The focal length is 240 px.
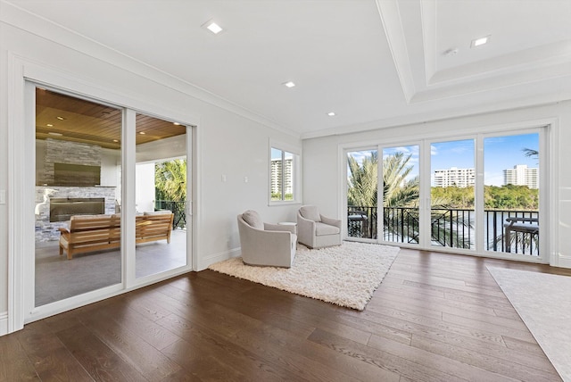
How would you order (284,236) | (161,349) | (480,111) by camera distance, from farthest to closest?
(480,111)
(284,236)
(161,349)

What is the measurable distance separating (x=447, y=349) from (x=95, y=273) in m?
3.60

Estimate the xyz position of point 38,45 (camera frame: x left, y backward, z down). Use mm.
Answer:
(2330, -2236, -1369)

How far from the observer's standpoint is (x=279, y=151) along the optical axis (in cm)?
568

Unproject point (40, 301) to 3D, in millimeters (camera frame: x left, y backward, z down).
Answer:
(2396, -2316, 1078)

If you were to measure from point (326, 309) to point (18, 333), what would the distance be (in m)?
2.75

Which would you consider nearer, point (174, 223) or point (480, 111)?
point (174, 223)

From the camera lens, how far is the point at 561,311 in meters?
2.37

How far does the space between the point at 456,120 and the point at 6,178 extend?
21.1ft

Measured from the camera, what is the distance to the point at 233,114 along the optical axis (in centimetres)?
433

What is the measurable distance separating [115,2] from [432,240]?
19.6 ft

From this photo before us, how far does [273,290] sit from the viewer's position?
9.61ft

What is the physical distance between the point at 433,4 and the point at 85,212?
429 cm

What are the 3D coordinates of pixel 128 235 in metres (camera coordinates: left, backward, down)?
(1.92, -2.89, 0.54)

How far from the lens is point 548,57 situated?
3.05 metres

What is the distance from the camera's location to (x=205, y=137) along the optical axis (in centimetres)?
381

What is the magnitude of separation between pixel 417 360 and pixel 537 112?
476 centimetres

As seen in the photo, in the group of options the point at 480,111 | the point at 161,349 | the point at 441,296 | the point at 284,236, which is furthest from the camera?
the point at 480,111

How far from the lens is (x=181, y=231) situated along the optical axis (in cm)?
368

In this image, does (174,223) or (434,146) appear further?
(434,146)

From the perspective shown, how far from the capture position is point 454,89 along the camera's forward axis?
387 cm

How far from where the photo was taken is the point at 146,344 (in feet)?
6.18

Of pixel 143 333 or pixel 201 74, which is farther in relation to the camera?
pixel 201 74
